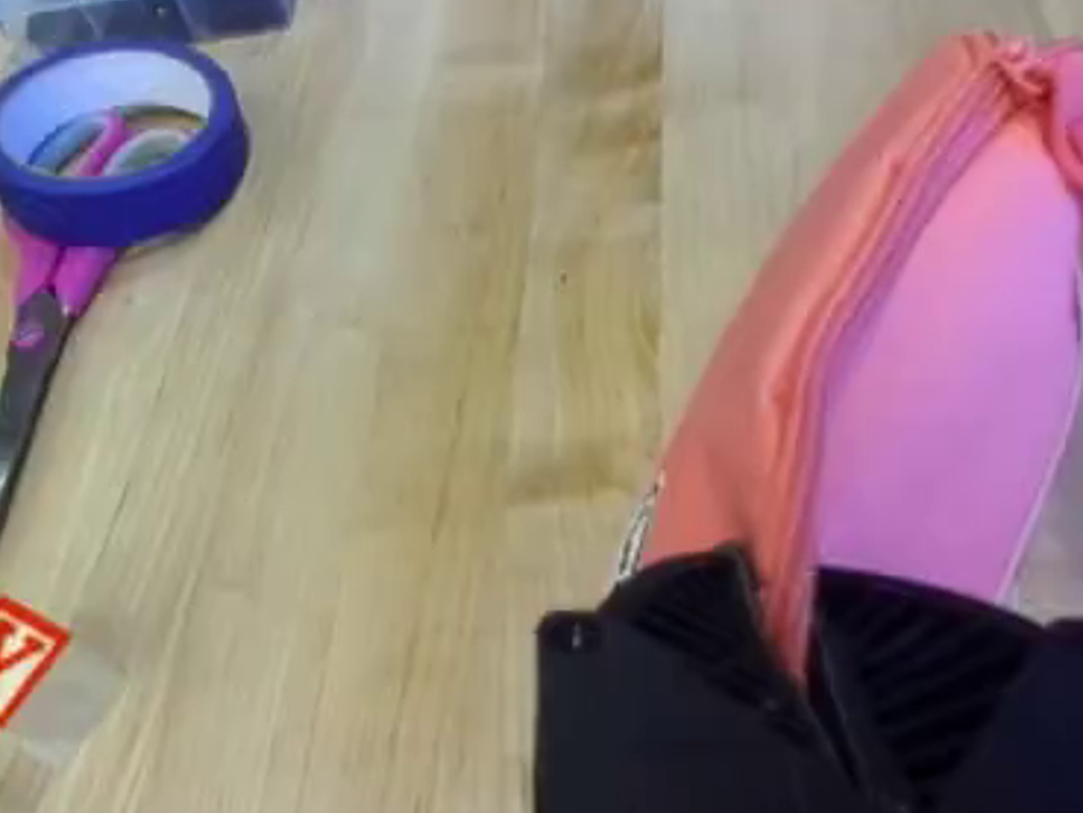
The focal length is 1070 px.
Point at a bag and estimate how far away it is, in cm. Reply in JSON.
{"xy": [867, 441], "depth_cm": 21.8}
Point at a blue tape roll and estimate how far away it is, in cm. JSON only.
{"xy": [110, 209], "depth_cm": 38.4}
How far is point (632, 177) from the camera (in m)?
0.38
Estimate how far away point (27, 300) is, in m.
0.39
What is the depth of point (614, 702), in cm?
13.0
